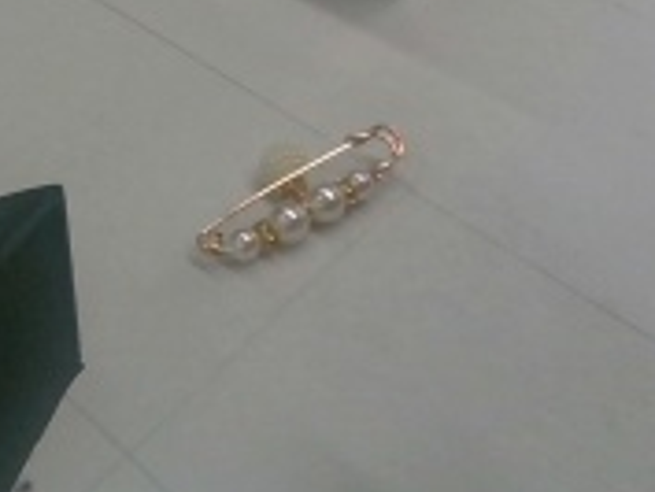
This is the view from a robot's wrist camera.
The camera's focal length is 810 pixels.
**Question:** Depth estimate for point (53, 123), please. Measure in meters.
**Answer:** Point (53, 123) sits about 0.214 m away.

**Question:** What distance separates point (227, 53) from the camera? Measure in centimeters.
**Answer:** That's 23.4 cm.

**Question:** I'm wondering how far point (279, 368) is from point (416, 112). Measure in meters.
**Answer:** ~0.086 m

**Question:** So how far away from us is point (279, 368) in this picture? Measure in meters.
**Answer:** Roughly 0.173 m from the viewpoint.

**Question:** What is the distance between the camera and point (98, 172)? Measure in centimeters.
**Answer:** It's roughly 20.4 cm from the lens.

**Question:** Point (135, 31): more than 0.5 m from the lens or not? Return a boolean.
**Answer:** False

